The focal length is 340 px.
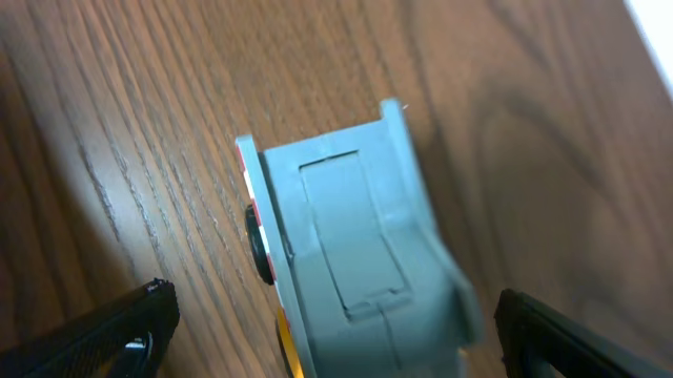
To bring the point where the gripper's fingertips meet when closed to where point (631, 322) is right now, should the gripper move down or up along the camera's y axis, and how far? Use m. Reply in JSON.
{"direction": "down", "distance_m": 0.037}

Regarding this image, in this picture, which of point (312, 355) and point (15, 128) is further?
point (15, 128)

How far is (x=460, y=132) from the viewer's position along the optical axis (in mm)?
170

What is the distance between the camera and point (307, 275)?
0.291 ft

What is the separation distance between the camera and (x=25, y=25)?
142 mm

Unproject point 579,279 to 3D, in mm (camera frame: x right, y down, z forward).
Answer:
(128, 48, 175)

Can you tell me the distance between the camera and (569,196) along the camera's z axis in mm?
177

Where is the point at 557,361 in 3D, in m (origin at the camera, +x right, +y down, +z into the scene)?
(0.047, 0.037, 0.071)

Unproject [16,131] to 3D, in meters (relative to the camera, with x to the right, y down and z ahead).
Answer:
(-0.131, -0.023, 0.139)

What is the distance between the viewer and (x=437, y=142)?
168mm

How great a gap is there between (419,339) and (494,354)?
10.7cm

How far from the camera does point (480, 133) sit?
0.17m

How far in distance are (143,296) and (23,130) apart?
110 mm

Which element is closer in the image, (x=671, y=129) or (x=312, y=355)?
(x=312, y=355)

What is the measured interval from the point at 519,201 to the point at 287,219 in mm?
134

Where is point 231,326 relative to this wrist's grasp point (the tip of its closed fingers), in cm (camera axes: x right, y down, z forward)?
(-4.4, 2.6, 5.3)

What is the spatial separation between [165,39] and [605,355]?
0.18m

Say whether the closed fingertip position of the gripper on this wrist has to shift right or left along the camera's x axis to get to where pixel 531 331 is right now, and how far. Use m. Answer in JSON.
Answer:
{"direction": "right", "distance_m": 0.046}

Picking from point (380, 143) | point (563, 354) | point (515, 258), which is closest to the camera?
point (563, 354)

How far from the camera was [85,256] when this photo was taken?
141 mm

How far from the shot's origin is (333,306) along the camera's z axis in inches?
3.39

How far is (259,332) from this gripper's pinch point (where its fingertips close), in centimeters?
7.0

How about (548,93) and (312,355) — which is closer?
(312,355)

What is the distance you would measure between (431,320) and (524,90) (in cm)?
14.3

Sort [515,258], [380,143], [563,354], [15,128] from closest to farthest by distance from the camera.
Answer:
[563,354], [380,143], [15,128], [515,258]

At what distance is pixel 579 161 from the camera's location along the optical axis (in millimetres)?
179
